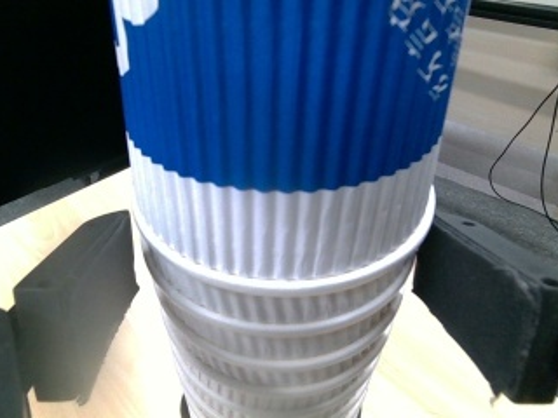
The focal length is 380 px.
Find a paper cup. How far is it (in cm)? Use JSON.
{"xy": [285, 93], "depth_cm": 4.8}
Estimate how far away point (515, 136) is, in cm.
138.0
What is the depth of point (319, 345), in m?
0.07
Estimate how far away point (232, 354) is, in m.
0.08
